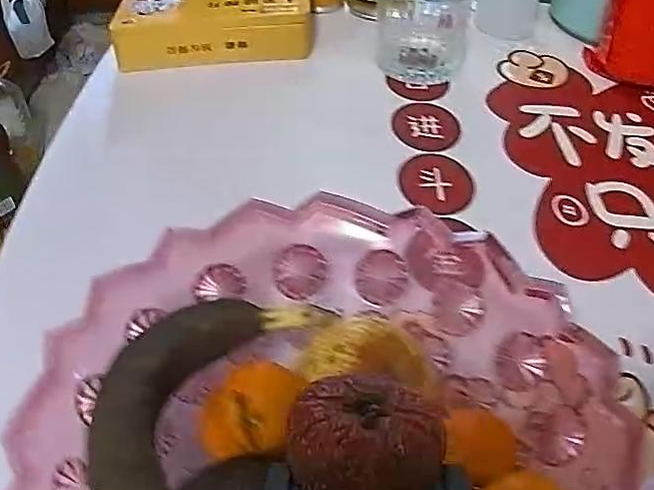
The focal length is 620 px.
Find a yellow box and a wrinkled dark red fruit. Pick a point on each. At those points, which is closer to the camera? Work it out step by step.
Yellow box: at (217, 17), depth ≈ 48.2 cm
Wrinkled dark red fruit: at (362, 438), depth ≈ 11.0 cm
Comparison: 11.0 < 48.2
Closer to the camera: wrinkled dark red fruit
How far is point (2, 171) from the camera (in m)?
1.27
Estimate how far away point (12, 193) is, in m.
1.31
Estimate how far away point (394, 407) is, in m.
0.12
